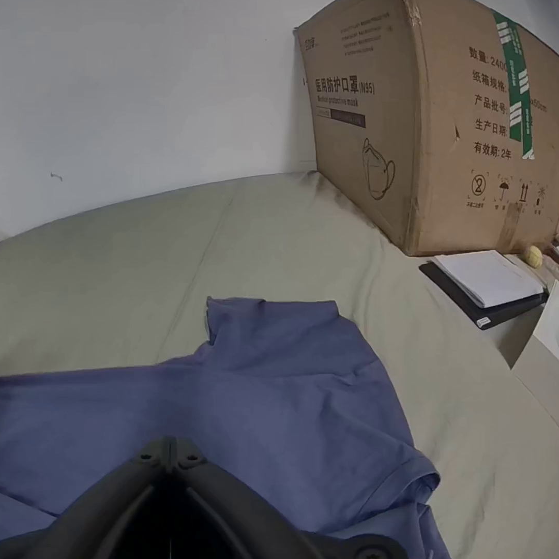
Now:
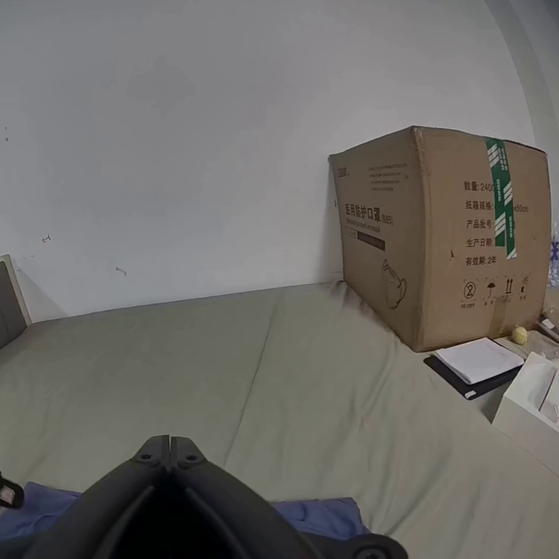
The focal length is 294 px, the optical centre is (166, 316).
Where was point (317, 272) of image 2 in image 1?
[285, 162]
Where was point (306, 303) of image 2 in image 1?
[269, 194]
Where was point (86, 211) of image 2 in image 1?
[11, 118]
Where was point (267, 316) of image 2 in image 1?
[220, 209]
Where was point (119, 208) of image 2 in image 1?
[45, 108]
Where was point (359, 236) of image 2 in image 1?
[332, 114]
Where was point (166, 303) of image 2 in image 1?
[110, 206]
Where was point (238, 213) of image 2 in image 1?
[184, 95]
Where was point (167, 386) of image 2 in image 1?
[86, 303]
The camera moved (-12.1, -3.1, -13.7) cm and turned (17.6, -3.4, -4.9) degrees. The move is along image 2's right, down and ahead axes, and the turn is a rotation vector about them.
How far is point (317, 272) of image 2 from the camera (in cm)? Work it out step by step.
Match in image 1: (285, 162)
Lens distortion: too large to triangulate
Estimated depth ~ 108.6 cm
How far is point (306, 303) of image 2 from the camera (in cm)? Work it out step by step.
Match in image 1: (269, 194)
Lens distortion: too large to triangulate
Estimated depth ~ 91.2 cm
